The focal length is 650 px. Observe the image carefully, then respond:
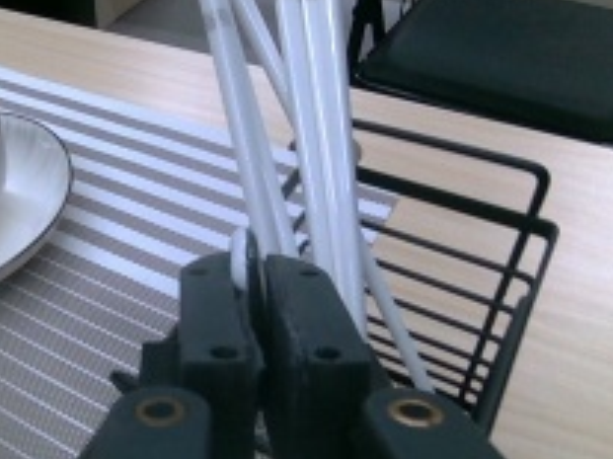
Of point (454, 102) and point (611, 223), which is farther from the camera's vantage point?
point (454, 102)

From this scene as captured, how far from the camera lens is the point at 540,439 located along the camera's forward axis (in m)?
0.301

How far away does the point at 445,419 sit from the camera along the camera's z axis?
72mm

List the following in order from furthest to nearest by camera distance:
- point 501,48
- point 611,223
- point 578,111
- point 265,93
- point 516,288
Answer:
point 501,48 → point 578,111 → point 265,93 → point 611,223 → point 516,288

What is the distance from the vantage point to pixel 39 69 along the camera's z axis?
0.523 metres

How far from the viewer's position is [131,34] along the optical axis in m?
1.982

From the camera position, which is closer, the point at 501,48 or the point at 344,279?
the point at 344,279

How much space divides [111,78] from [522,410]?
0.389m

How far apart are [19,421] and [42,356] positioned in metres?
0.038

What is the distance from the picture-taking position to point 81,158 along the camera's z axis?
436 mm

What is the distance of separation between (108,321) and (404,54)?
31.46 inches

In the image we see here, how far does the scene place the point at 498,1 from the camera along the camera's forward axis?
1.159 meters

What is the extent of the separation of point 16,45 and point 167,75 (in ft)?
0.509

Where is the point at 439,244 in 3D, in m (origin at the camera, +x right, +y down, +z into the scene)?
(0.074, 0.009, 0.391)

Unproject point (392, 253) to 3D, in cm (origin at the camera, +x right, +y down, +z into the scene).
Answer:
(4.7, 1.4, 38.3)

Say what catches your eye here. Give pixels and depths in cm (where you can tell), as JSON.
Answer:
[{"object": "black wire basket", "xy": [490, 217]}, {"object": "white spoon handle", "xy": [241, 256]}, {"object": "saucer", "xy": [34, 185], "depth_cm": 39.4}]

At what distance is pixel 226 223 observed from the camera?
39.4 centimetres

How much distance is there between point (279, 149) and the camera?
0.452m
